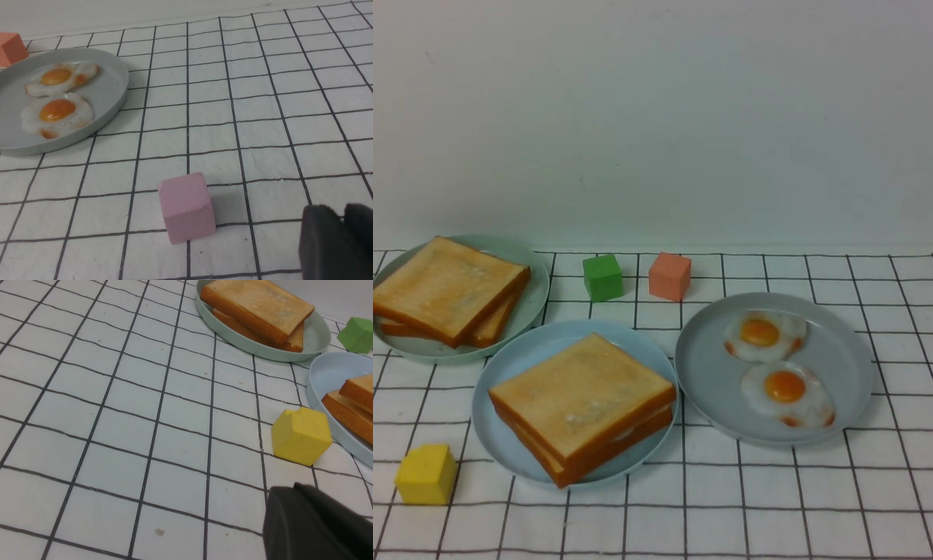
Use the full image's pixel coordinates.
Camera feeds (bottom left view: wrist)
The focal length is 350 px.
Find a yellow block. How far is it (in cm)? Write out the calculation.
Position in the image: (300, 435)
Opposite edges: (272, 425), (331, 445)
Size in pixels = √((331 − 272)² + (445 − 425)²) = 62 px
Actual size ≈ 5.1 cm
Distance from the camera = focal length × actual size / size in pixels = 350 × 5.1 / 62 = 28.8 cm
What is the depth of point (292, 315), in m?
0.421
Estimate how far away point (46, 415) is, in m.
0.270
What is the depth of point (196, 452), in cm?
28.6
